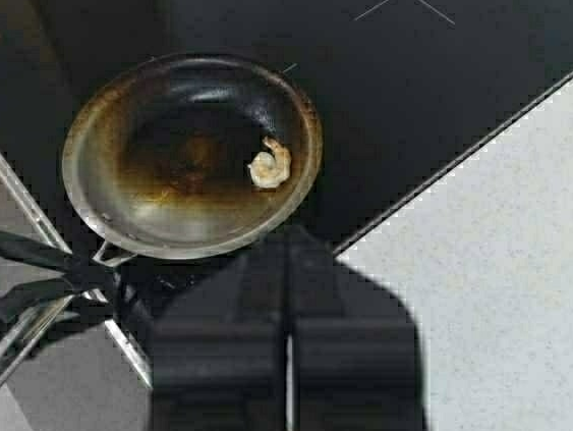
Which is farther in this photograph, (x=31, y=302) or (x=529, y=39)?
(x=529, y=39)

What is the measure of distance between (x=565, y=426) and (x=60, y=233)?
391mm

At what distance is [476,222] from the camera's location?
0.507m

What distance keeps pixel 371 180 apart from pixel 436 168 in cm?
5.5

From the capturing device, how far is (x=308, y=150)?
1.658 ft

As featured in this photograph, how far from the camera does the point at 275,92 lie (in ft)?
1.755

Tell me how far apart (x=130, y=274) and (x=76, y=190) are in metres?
0.075

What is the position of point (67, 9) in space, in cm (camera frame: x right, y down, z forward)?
(-20.8, -19.6, 62.8)

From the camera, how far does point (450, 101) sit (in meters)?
0.560

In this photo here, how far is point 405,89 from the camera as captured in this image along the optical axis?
1.860 feet

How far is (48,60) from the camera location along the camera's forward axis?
597mm

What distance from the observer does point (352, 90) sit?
0.568 metres

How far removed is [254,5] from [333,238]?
0.259 meters

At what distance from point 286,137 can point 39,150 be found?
0.205m

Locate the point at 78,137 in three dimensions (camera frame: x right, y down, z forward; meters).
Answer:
(-0.160, -0.061, 0.511)

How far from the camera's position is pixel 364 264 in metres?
0.492

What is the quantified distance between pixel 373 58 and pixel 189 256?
0.251 metres

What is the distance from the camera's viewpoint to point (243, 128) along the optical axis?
1.817 feet

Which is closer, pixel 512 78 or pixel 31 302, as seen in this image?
pixel 31 302

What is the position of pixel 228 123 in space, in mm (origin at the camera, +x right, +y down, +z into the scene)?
(-49, -78, 557)
